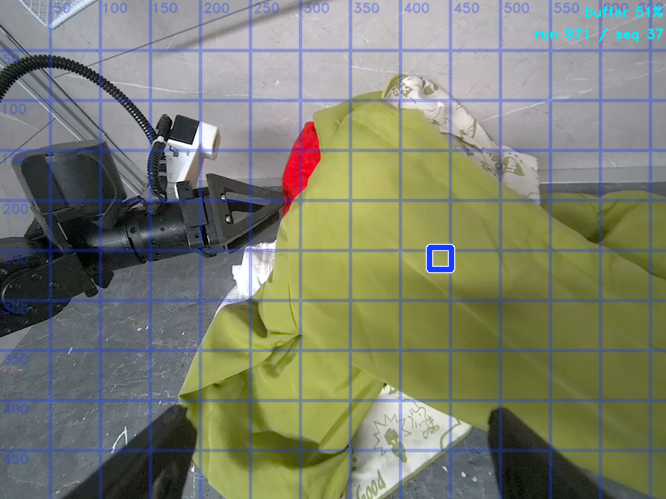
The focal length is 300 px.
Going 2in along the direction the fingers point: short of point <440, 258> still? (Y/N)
Y.
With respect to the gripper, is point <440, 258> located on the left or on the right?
That's right.
